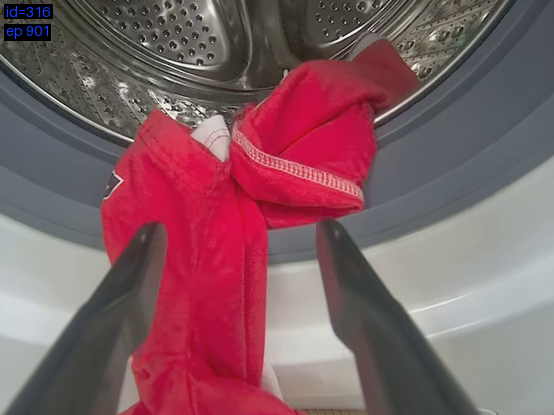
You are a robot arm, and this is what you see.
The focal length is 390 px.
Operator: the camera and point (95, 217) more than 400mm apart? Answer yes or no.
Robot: No.
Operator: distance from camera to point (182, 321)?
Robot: That's 195mm.
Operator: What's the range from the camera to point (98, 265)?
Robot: Somewhere near 209mm.
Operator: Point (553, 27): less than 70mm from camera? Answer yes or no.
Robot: No.
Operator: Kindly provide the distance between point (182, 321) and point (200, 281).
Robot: Roughly 23mm in a straight line.
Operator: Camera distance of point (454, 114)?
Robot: Looks like 204mm.
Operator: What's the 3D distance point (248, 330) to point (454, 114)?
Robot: It's about 155mm.
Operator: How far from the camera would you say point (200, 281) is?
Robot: It's roughly 192mm from the lens.
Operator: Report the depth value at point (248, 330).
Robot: About 210mm from the camera.
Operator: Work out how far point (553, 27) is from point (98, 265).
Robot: roughly 244mm
